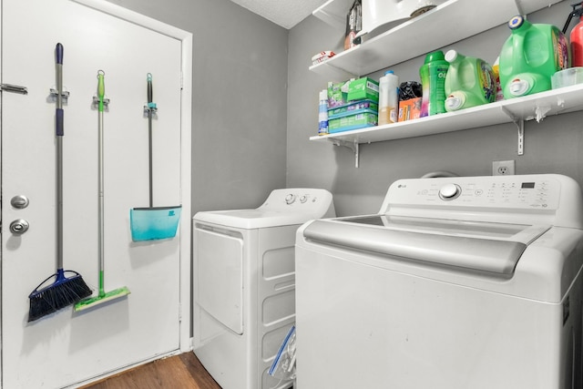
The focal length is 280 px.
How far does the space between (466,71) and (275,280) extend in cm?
129

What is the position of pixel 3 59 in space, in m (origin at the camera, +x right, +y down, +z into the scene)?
(-1.37, -0.64, 1.31)

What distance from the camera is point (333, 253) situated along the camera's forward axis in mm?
953

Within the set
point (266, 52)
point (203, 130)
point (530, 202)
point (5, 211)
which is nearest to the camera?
point (530, 202)

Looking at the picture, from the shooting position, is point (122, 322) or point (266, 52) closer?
point (122, 322)

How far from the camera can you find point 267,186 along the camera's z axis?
7.59 ft

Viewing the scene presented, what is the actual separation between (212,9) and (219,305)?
78.6 inches

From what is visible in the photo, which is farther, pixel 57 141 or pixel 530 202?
pixel 57 141

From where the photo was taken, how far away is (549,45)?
0.97m

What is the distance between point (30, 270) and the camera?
4.54 feet

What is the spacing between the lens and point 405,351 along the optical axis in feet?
2.50

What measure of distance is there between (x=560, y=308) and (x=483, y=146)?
3.33 feet

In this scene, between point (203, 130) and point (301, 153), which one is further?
point (301, 153)

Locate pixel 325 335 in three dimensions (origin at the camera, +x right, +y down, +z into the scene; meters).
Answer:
(0.12, 0.50, 0.98)

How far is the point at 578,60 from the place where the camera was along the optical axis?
3.28 ft

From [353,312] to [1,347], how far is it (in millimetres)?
1688

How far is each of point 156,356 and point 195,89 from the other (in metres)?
1.79

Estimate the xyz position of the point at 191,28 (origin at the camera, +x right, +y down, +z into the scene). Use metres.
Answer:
(-0.68, -1.13, 1.88)

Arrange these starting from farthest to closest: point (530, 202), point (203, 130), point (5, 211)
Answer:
1. point (203, 130)
2. point (5, 211)
3. point (530, 202)

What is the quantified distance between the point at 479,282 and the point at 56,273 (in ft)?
6.07

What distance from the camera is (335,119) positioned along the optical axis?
1692 mm

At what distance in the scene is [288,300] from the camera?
1506 mm

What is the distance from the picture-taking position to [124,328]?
1.66 meters
